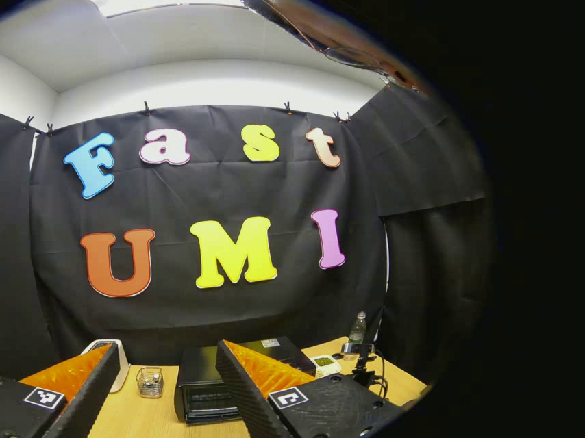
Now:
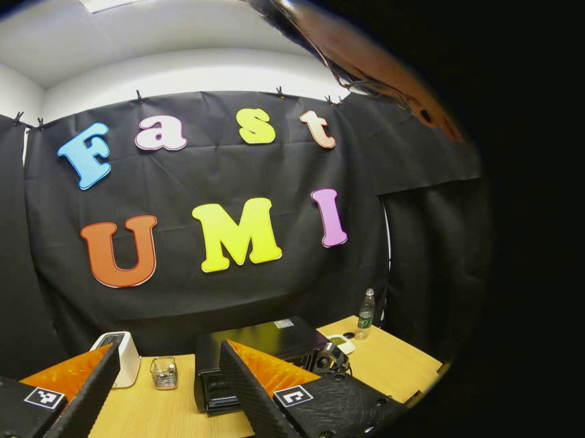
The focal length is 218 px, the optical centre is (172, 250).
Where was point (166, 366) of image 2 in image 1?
[152, 375]
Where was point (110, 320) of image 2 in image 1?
[103, 328]
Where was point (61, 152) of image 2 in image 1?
[67, 160]
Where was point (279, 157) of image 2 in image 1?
[282, 175]
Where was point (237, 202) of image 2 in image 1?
[236, 220]
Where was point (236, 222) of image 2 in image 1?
[234, 240]
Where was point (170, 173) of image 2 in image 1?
[171, 188]
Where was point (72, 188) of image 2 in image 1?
[76, 197]
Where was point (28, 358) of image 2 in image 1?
[20, 361]
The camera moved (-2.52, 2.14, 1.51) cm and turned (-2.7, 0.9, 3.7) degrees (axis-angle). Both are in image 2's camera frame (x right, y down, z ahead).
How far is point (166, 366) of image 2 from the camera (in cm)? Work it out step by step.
In image 1: (152, 375)
Lens distortion: too large to triangulate
Estimated depth: about 57.5 cm
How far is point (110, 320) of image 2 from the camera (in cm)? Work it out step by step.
In image 1: (103, 328)
Lens distortion: too large to triangulate
Estimated depth: about 78.8 cm
